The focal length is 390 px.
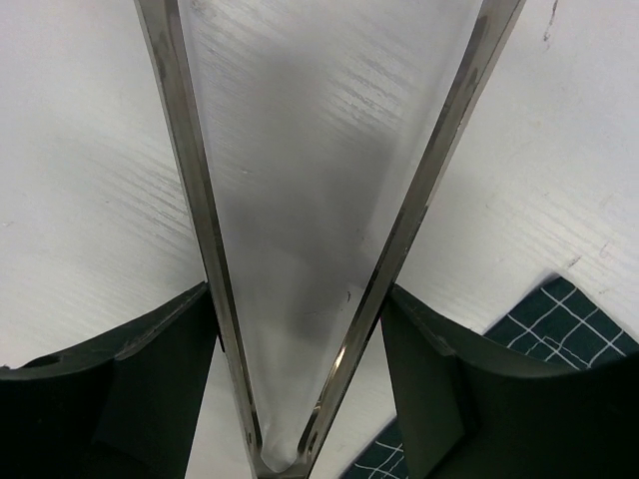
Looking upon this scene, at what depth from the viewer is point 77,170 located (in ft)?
0.427

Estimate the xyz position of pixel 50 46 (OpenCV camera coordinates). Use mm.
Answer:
(-80, -60, 116)

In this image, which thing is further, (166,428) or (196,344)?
(196,344)

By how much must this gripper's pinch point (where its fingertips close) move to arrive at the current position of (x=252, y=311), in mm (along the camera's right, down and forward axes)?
(-20, 9, 4)

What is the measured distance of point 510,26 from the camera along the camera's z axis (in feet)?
0.389

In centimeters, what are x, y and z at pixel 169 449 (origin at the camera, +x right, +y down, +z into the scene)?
(-3.8, 5.3, 10.0)

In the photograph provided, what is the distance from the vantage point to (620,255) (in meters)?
0.150

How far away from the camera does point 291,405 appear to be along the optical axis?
0.173m

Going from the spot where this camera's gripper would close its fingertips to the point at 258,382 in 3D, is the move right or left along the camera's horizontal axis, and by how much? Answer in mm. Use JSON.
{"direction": "left", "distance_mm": 19}

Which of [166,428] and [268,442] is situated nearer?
[166,428]

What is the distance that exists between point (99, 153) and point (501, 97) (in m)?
0.134

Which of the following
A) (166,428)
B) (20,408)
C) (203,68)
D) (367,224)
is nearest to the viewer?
(20,408)

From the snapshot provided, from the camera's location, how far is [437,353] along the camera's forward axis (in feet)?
0.267

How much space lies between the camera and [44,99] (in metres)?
0.122

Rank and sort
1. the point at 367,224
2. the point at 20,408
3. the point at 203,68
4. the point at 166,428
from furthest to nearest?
the point at 367,224 → the point at 203,68 → the point at 166,428 → the point at 20,408

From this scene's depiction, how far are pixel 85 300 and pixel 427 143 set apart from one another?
140 millimetres

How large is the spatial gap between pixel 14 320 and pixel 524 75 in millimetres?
206

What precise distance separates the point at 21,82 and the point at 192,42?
0.180 feet

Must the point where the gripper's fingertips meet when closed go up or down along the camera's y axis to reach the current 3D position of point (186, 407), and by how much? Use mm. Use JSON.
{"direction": "down", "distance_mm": 30}

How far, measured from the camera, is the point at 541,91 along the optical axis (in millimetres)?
126

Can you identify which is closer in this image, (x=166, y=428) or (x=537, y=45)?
(x=166, y=428)

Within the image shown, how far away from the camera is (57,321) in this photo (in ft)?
0.500

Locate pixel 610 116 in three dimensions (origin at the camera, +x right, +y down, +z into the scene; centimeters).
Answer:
(9.9, -4.4, 13.0)

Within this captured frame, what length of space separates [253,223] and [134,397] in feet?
0.239

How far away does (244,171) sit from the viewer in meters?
0.133

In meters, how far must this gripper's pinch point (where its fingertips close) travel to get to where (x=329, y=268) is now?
0.014

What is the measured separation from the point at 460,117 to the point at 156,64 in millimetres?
98
